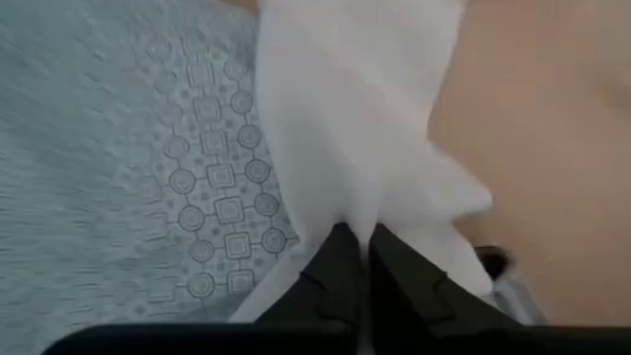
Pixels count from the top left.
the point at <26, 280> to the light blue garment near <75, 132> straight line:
5.4 centimetres
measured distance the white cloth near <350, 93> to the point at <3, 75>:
12.9 centimetres
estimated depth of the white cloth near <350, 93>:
14.4 centimetres
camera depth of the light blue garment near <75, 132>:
14.6 centimetres
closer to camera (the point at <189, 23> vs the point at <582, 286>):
the point at <189, 23>
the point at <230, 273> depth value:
13.9 centimetres
